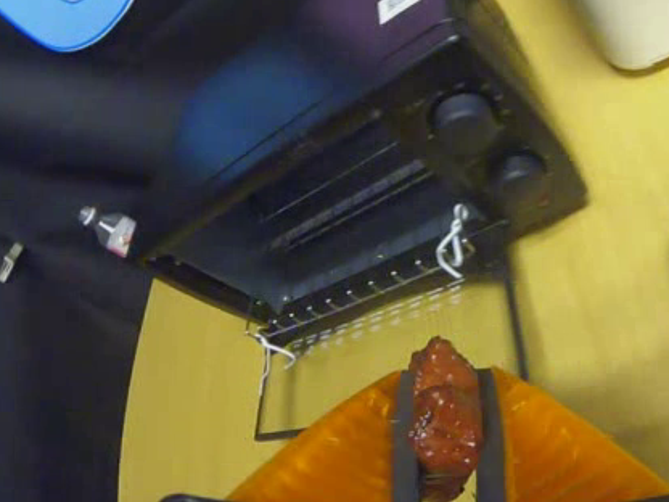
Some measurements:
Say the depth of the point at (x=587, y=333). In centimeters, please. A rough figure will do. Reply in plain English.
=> The camera is separated from the point at (x=587, y=333) by 31 cm.
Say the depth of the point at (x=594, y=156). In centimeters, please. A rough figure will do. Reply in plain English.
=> The camera is separated from the point at (x=594, y=156) by 36 cm.
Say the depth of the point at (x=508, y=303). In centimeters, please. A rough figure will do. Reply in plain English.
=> The camera is separated from the point at (x=508, y=303) by 36 cm.
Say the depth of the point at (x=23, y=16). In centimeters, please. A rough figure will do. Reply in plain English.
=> The camera is separated from the point at (x=23, y=16) by 72 cm.
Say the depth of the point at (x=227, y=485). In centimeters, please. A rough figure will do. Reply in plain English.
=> The camera is separated from the point at (x=227, y=485) by 50 cm.
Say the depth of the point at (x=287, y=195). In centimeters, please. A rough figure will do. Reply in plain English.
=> The camera is separated from the point at (x=287, y=195) by 52 cm.
